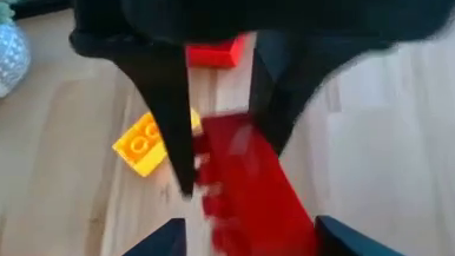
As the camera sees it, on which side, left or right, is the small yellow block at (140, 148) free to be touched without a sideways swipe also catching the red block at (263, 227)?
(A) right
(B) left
B
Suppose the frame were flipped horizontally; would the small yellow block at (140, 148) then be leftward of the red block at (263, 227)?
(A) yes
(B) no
B
